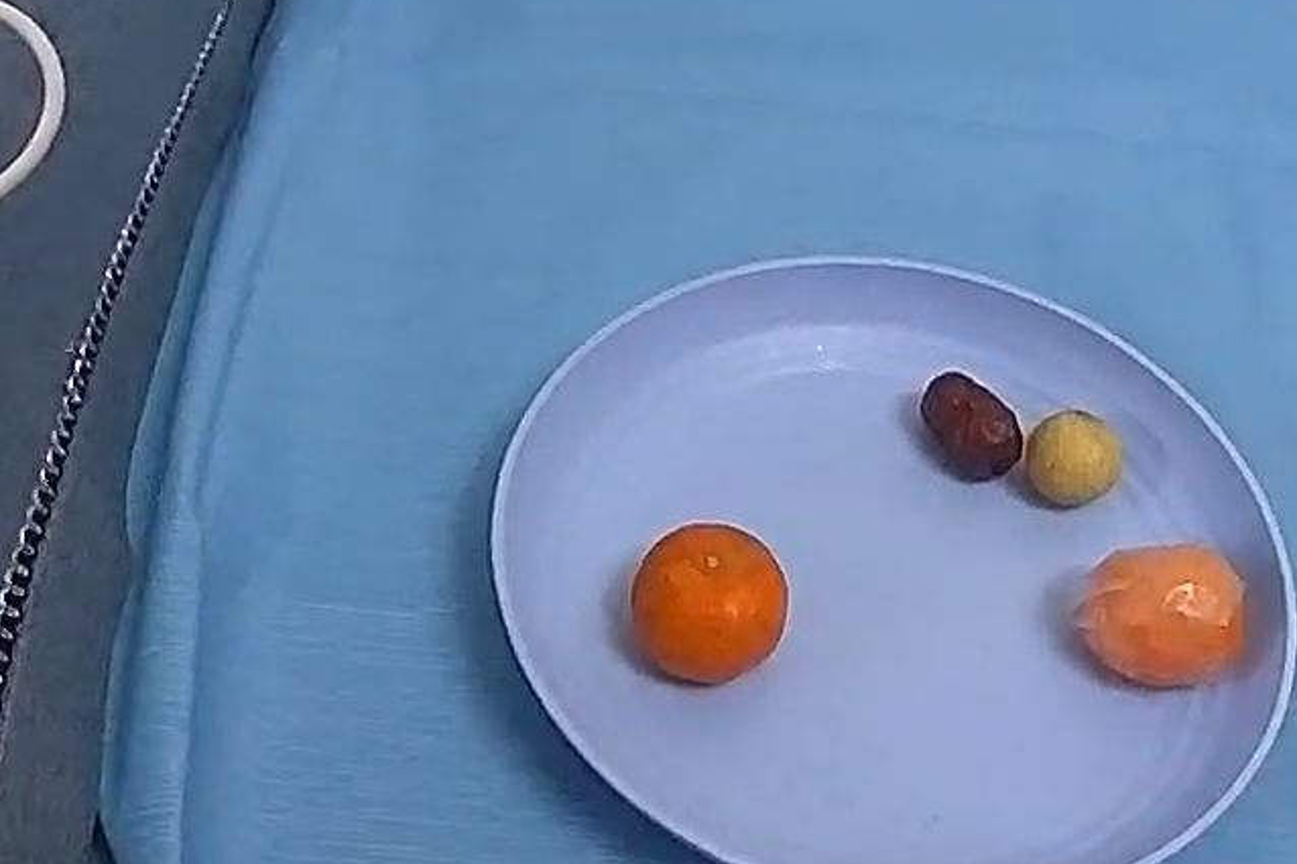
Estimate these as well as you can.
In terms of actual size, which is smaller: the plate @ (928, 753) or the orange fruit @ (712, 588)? orange fruit
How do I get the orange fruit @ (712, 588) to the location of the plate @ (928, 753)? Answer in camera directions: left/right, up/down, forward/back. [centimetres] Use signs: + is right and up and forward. (5.1, -3.8, 0.4)
